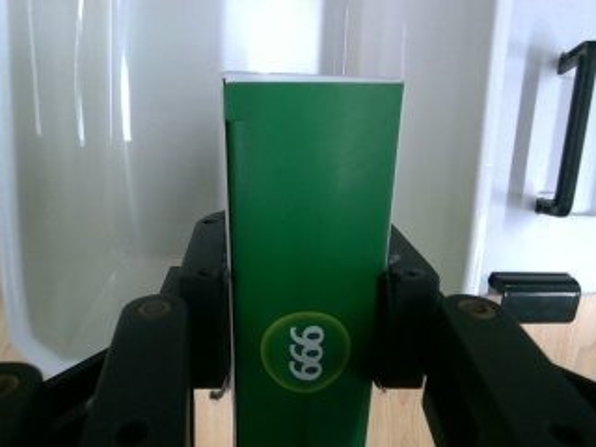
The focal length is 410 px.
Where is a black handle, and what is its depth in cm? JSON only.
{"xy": [580, 58], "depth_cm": 23.7}
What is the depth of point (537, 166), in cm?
27.8
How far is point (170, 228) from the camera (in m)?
0.26
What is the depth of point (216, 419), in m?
0.29
